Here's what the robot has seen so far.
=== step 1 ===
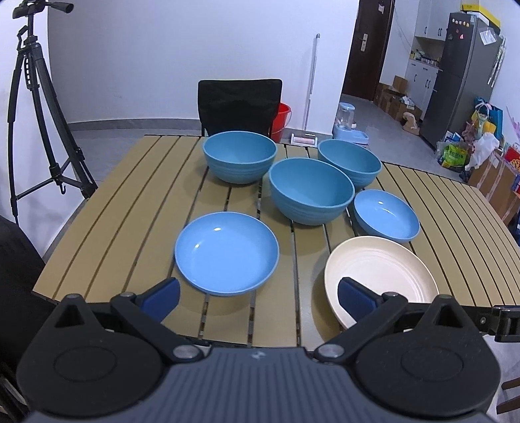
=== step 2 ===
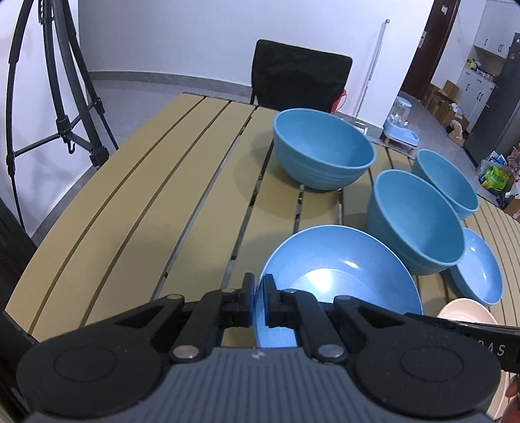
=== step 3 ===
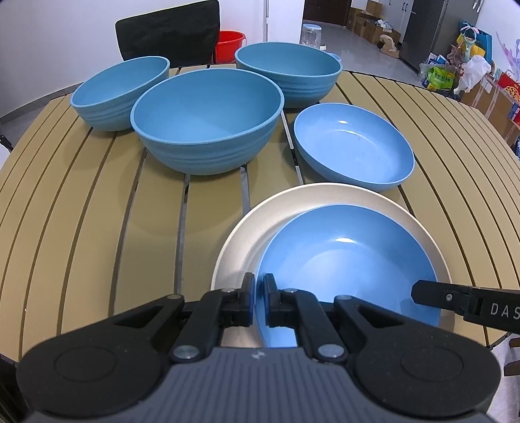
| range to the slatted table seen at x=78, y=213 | 219 mm |
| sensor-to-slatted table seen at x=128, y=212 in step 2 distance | 268 mm |
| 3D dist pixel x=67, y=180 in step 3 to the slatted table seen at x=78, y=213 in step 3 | 70 mm |
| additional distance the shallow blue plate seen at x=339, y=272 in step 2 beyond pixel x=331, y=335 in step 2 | 131 mm |
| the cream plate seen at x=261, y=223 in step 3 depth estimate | 195 mm |
